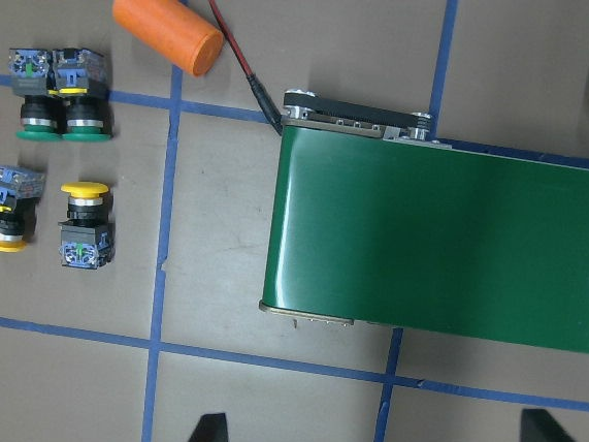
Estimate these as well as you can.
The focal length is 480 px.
<question>Are both of these false from the camera's view: 'the yellow cap near <78, 190> is right of the gripper' and 'the gripper is left of the yellow cap near <78, 190>'? Answer in JSON.</question>
<answer>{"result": "yes"}</answer>
<question>The plain orange cylinder near <166, 25> would end up on which side, left or right, if the picture were turned through 360°? Answer in JSON.</question>
<answer>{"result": "left"}</answer>
<question>With a dark bar growing down from the image's top, would the plain orange cylinder near <166, 25> stay uncovered longer than the yellow cap near <78, 190>? Answer in JSON.</question>
<answer>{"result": "no"}</answer>
<question>Turning the image 90 degrees counterclockwise, in which half would the yellow cap near <78, 190> land, top or bottom? Answer in JSON.</question>
<answer>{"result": "bottom"}</answer>
